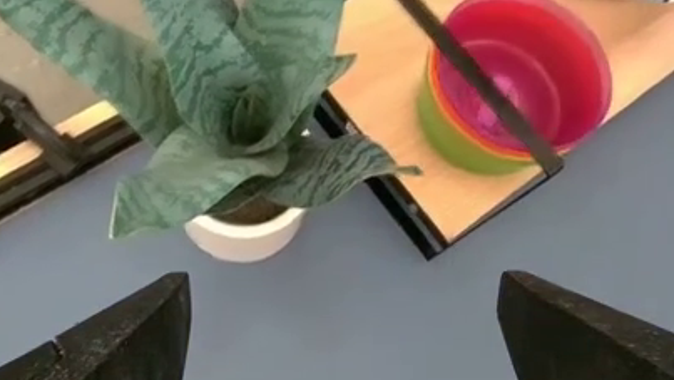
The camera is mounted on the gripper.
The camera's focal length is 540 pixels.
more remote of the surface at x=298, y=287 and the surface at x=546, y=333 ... the surface at x=298, y=287
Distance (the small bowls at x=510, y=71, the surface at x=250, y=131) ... 22.2 centimetres
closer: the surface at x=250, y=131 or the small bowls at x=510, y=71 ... the surface at x=250, y=131
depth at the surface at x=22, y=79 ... 130.5 centimetres
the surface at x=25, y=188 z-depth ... 36.9 centimetres
